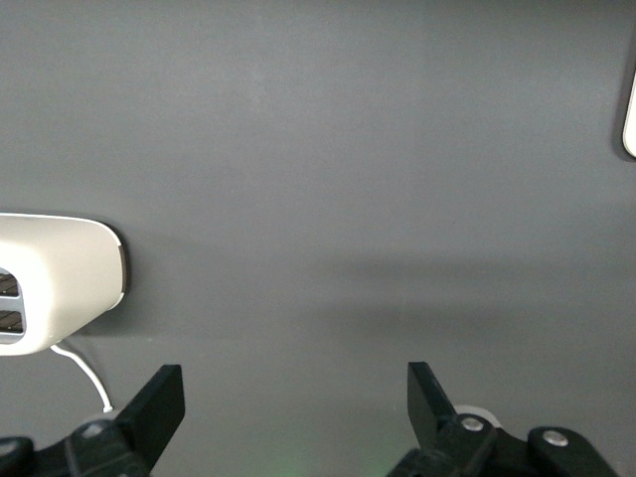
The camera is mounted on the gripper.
### How far apart, point to point, are the surface at (493, 234) and the surface at (544, 100) (centimetres)?
around 18.3cm

### The surface at (425, 417) is less than 20cm from camera, true?
yes

### Camera-to-surface at (272, 290) range (centimetres)?
around 56.2cm

### Find the real distance, not the image one, between the surface at (456, 128) and the surface at (24, 43). Answer in centimetres.
around 57.3cm

### From this vantage point, how far off is the surface at (95, 216) (centimetres)?
around 54.5cm

### Now find how far the surface at (95, 216) is from the surface at (425, 417). Answer in centimetres.
around 55.8cm

### How far into the scene is the surface at (456, 128), counting from the camera (centimetres)?
around 50.4cm

### What distance separates the surface at (493, 234) from the camera (centimetres)?
around 53.4cm

